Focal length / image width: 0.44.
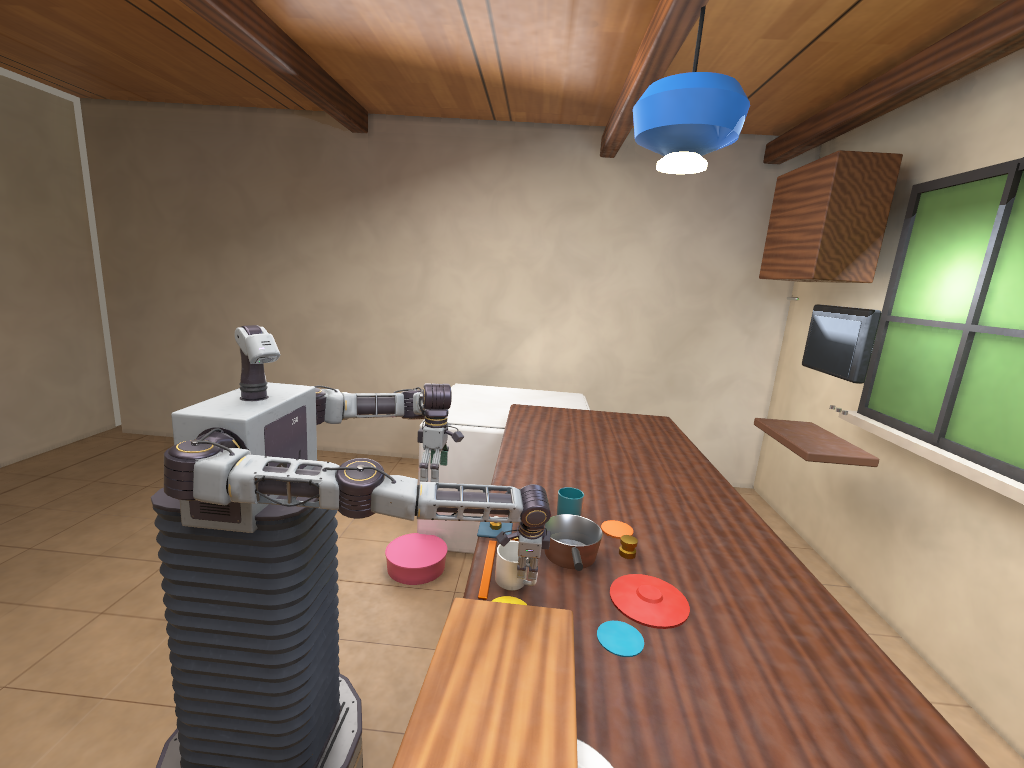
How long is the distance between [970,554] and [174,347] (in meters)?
5.80

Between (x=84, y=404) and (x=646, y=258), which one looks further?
(x=84, y=404)

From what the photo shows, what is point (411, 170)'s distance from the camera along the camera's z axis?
385.1cm

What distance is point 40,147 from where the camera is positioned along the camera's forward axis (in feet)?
12.42

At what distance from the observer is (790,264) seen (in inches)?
117.44

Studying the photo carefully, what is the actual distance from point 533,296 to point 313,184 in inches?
81.87

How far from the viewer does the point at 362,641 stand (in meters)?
2.23

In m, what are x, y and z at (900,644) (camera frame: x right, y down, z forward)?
(2.047, 1.373, 2.453)

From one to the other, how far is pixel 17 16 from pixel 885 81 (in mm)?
4649

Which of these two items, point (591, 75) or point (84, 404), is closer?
point (591, 75)

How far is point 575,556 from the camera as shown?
48.59 inches

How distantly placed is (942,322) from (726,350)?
1756 mm

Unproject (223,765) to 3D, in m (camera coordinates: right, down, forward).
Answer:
(-0.824, 1.090, 1.329)

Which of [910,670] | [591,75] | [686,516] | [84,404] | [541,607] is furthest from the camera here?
[84,404]

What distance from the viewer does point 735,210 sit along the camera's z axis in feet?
12.35

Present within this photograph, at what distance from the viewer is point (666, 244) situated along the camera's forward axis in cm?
385.4

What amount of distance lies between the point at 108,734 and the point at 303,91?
3.37m

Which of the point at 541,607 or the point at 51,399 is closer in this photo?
the point at 541,607

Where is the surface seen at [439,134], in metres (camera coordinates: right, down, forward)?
(-0.588, -2.024, 3.777)

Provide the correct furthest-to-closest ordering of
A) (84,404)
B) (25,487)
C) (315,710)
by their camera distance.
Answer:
(84,404), (25,487), (315,710)

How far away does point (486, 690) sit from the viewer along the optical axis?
900 mm

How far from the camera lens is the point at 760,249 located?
12.522 ft

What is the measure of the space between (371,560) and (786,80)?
12.265 ft
